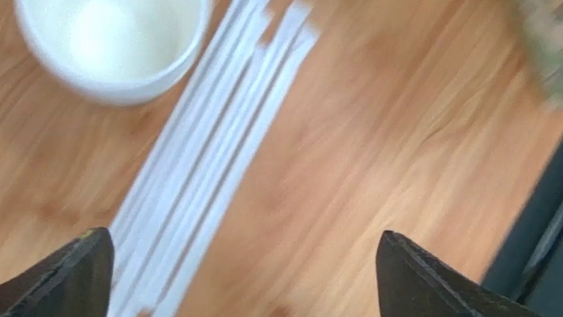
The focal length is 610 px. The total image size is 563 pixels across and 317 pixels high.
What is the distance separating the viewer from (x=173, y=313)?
411 mm

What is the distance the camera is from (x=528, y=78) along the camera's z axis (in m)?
0.478

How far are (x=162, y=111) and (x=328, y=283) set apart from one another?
0.556 feet

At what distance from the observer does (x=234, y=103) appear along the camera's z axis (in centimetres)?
43.1

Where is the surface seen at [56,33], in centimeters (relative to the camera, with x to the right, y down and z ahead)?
(-10.9, -6.1, 29.0)

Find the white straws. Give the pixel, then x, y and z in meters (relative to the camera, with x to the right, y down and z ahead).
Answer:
(203, 169), at (-0.055, 0.008, 0.424)

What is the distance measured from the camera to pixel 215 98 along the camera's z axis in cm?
42.9

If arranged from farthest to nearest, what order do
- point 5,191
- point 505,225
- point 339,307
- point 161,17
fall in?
1. point 505,225
2. point 339,307
3. point 5,191
4. point 161,17

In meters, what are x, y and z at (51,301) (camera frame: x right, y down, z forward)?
(-0.039, 0.024, 0.099)

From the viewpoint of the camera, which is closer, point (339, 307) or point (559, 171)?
point (339, 307)

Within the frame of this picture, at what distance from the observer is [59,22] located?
290 mm

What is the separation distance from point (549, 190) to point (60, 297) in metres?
0.445

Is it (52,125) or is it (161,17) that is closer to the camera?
(161,17)

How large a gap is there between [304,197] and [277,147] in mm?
40

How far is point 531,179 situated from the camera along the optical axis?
1.547ft

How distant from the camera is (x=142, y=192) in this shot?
16.32 inches

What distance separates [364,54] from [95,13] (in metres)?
0.219

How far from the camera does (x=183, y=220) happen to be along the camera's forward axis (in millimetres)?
418
